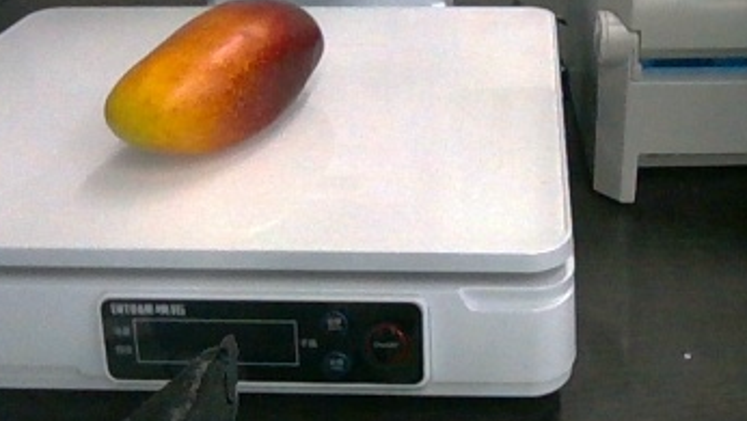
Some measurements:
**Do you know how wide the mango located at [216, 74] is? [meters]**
about 0.059 meters

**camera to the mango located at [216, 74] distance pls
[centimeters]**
about 38.6 centimeters

